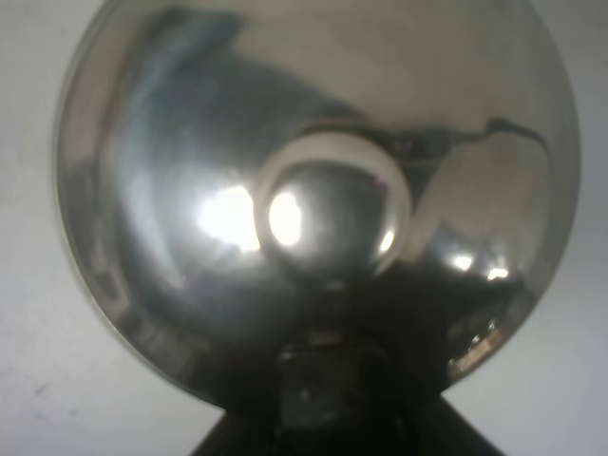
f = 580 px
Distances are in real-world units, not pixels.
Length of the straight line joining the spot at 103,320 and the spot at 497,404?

It's about 13.1 cm.

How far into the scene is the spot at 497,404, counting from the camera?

I'd estimate 19.5 cm.

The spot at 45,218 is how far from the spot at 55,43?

I get 5.1 cm.

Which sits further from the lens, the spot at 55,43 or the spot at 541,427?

The more distant is the spot at 541,427.

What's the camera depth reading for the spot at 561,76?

Its depth is about 18.3 cm.

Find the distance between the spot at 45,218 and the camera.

Roughly 17.4 cm.

